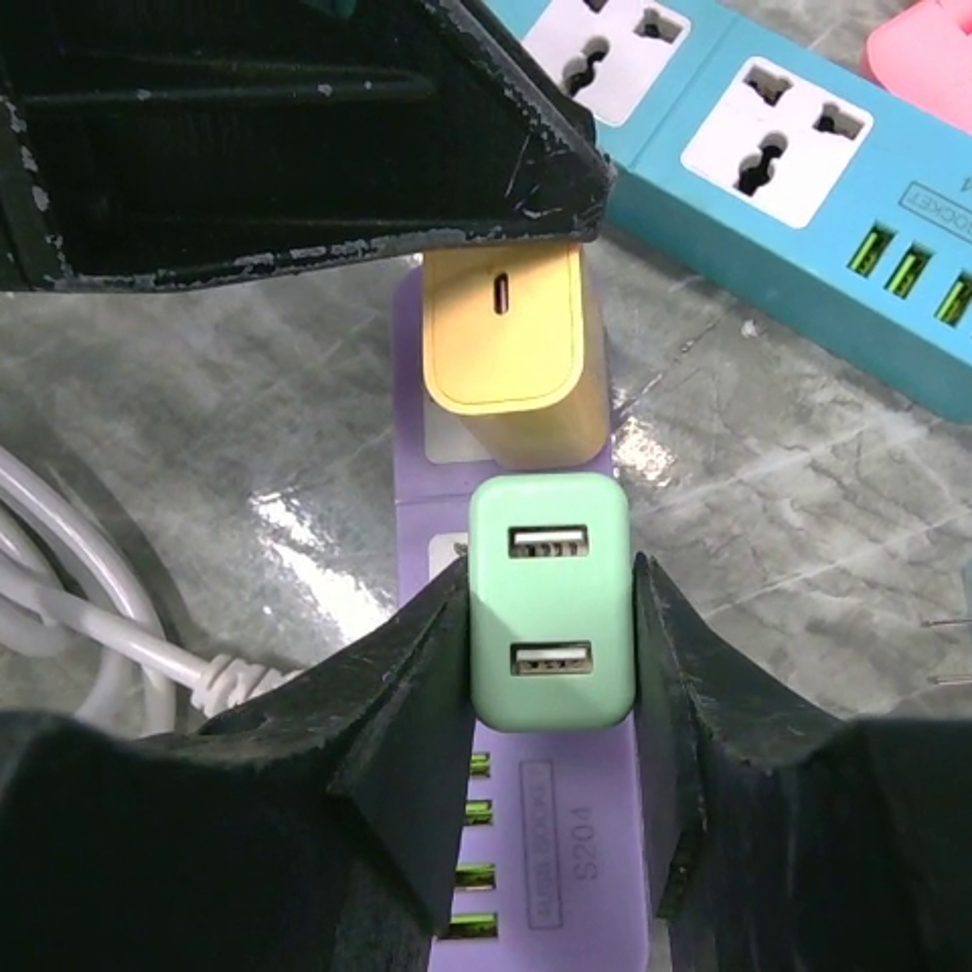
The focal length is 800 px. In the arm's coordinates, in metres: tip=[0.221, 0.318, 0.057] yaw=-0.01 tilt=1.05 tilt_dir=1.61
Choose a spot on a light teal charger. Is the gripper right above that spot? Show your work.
Light teal charger: at (553, 657)
Where the gripper would land: (555, 580)
Offset right in the picture ≈ 0.002 m
Offset up in the picture ≈ -0.013 m
Picture right, in the arm's axes = (cos(yaw), sin(yaw)) = (cos(-0.01), sin(-0.01)) = (1.000, -0.010)
Picture up, in the arm's axes = (-sin(yaw), cos(yaw)) = (0.010, 1.000)
Move = offset right × picture right + offset up × picture up = 0.002 × (1.000, -0.010) + (-0.013) × (0.010, 1.000) = (0.002, -0.013) m
Target = tip + move = (0.221, 0.318) + (0.002, -0.013) = (0.223, 0.305) m
Length of the move = √(0.002² + (-0.013)²) = 0.013 m
Lined up (within 0.02 m)? 0.013 < 0.02, so yes
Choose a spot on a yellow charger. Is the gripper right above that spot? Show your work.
Yellow charger: at (513, 314)
Where the gripper would land: (555, 580)
Offset right in the picture ≈ -0.004 m
Offset up in the picture ≈ 0.044 m
Picture right, in the arm's axes = (cos(yaw), sin(yaw)) = (cos(-0.01), sin(-0.01)) = (1.000, -0.010)
Picture up, in the arm's axes = (-sin(yaw), cos(yaw)) = (0.010, 1.000)
Move = offset right × picture right + offset up × picture up = -0.004 × (1.000, -0.010) + 0.044 × (0.010, 1.000) = (-0.004, 0.044) m
Target = tip + move = (0.221, 0.318) + (-0.004, 0.044) = (0.217, 0.362) m
Length of the move = √((-0.004)² + 0.044²) = 0.044 m
Lined up (within 0.02 m)? 0.044 ≥ 0.02, so no
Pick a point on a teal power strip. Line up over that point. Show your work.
Teal power strip: at (940, 264)
Where the gripper would land: (555, 580)
Offset right in the picture ≈ 0.082 m
Offset up in the picture ≈ 0.071 m
Picture right, in the arm's axes = (cos(yaw), sin(yaw)) = (cos(-0.01), sin(-0.01)) = (1.000, -0.010)
Picture up, in the arm's axes = (-sin(yaw), cos(yaw)) = (0.010, 1.000)
Move = offset right × picture right + offset up × picture up = 0.082 × (1.000, -0.010) + 0.071 × (0.010, 1.000) = (0.083, 0.070) m
Target = tip + move = (0.221, 0.318) + (0.083, 0.070) = (0.304, 0.388) m
Length of the move = √(0.083² + 0.070²) = 0.109 m
Lined up before the move (within 0.02 m)? 0.109 ≥ 0.02, so no
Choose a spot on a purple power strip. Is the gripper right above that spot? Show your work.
Purple power strip: at (561, 839)
Where the gripper would land: (555, 580)
Offset right in the picture ≈ -0.001 m
Offset up in the picture ≈ -0.051 m
Picture right, in the arm's axes = (cos(yaw), sin(yaw)) = (cos(-0.01), sin(-0.01)) = (1.000, -0.010)
Picture up, in the arm's axes = (-sin(yaw), cos(yaw)) = (0.010, 1.000)
Move = offset right × picture right + offset up × picture up = -0.001 × (1.000, -0.010) + (-0.051) × (0.010, 1.000) = (-0.002, -0.051) m
Target = tip + move = (0.221, 0.318) + (-0.002, -0.051) = (0.219, 0.267) m
Length of the move = √((-0.002)² + (-0.051)²) = 0.051 m
Lined up (within 0.02 m)? 0.051 ≥ 0.02, so no
